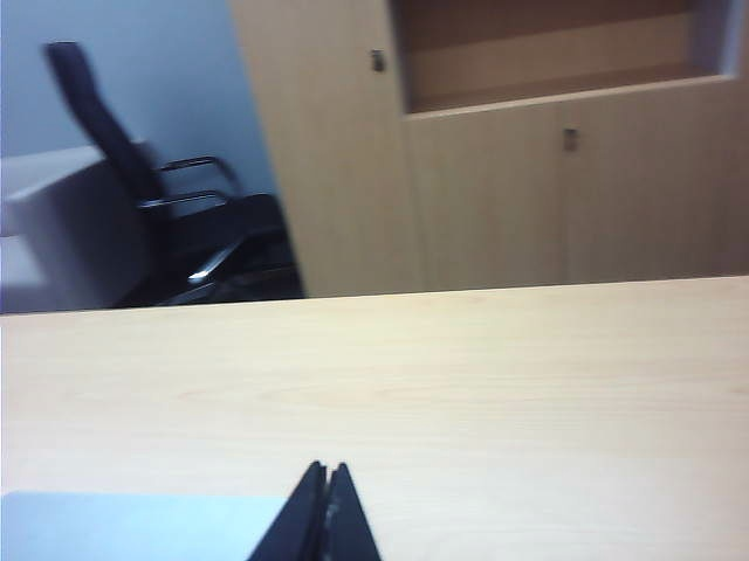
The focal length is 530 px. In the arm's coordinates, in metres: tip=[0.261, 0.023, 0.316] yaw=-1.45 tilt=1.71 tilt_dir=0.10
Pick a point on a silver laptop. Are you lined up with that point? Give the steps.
Silver laptop: at (129, 527)
Spot straight below the gripper: below the image
Gap right in the image ≈ -0.240 m
Gap up in the image ≈ 0.245 m
Image right, in the arm's axes = (cos(yaw), sin(yaw)) = (cos(-1.45), sin(-1.45)) = (0.121, -0.993)
Image up, in the arm's axes = (-sin(yaw), cos(yaw)) = (0.993, 0.121)
Move = gap right × image right + gap up × image up = -0.240 × (0.121, -0.993) + 0.245 × (0.993, 0.121) = (0.214, 0.268) m
Target = tip + move = (0.261, 0.023) + (0.214, 0.268) = (0.475, 0.291) m
Length of the move = √(0.214² + 0.268²) = 0.343 m
Lined up (within 0.02 m)? 0.343 ≥ 0.02, so no
